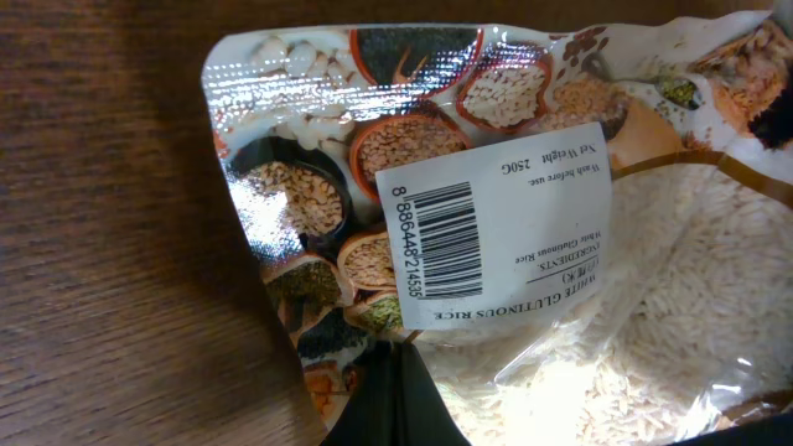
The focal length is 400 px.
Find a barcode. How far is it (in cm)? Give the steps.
Location: (450, 255)
Edge pixels: (420, 246), (479, 237)
Size in the image = sqrt((479 - 420)**2 + (246 - 237)**2) = 60 px
Real size ~ 1.3 cm
Distance = focal length * real size / size in the image = 400 * 1.3 / 60 = 8.7 cm
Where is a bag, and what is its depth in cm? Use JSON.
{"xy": [356, 109], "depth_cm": 7.3}
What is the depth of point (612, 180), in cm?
9.2
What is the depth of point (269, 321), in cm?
8.5
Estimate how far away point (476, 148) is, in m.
0.079
